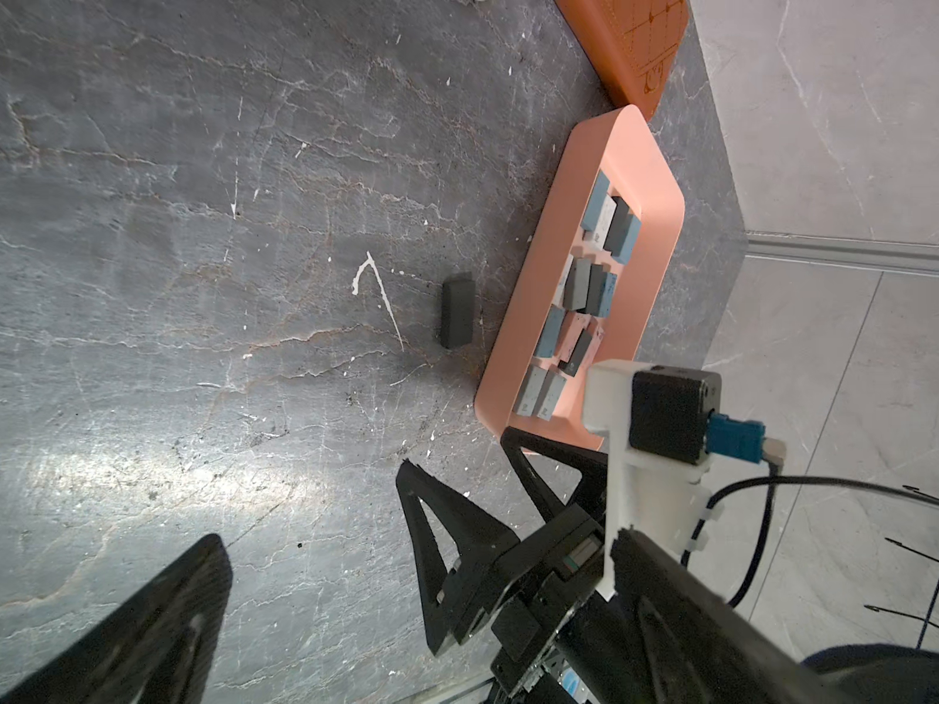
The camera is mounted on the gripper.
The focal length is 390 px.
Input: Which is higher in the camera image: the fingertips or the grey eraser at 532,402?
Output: the grey eraser at 532,402
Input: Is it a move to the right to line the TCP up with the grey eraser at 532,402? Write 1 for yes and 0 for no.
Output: 1
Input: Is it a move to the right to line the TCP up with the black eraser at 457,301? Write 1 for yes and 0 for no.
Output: 1
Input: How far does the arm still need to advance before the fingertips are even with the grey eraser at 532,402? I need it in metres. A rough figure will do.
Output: approximately 0.24 metres
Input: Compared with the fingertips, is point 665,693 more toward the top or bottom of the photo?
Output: bottom
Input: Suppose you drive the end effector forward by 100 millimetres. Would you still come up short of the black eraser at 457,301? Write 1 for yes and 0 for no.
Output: 1
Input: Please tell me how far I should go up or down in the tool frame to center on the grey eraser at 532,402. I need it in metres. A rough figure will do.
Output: 0.13 metres down
